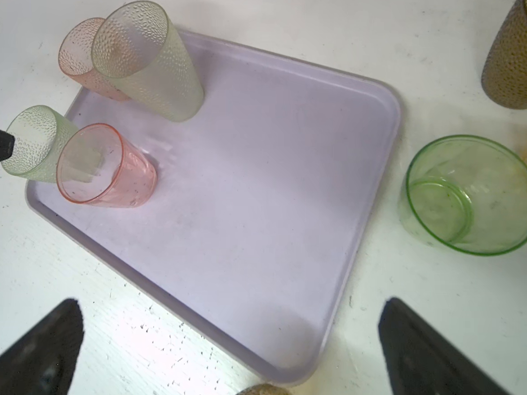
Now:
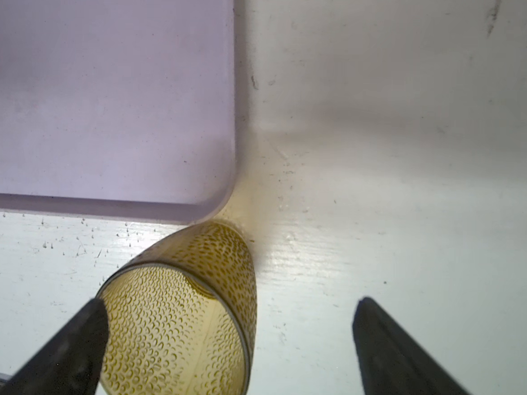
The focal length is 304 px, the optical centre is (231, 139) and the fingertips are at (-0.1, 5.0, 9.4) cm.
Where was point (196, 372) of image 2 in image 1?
out of view
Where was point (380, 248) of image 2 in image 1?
out of view
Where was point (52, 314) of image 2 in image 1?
[115, 386]
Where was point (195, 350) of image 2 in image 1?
out of view
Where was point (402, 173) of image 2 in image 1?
out of view
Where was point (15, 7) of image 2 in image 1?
[211, 162]
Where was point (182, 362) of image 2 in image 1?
out of view
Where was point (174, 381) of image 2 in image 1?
out of view
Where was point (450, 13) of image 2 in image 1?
[507, 337]
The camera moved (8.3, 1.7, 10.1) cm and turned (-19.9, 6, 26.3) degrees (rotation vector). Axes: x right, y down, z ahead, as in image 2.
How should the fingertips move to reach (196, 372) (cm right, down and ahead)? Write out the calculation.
Same point in image 1: out of view, so can't triangulate
Depth by eye ≈ 15.2 cm
Right of the camera ≈ -1.8 cm
Down from the camera ≈ 11.0 cm
Offset = (right, down, depth) - fingertips = (-1.8, 11.0, 15.2) - (-0.1, 5.0, 9.4) = (-1.7, 6.0, 5.8) cm
Between the fingers? no
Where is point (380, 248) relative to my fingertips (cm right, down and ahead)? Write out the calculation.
Same point in image 1: out of view, so can't triangulate
Depth by eye ≈ 17.5 cm
Right of the camera ≈ 8.6 cm
Down from the camera ≈ 5.9 cm
Offset = (right, down, depth) - fingertips = (8.6, 5.9, 17.5) - (-0.1, 5.0, 9.4) = (8.7, 0.9, 8.1) cm
Between the fingers? no
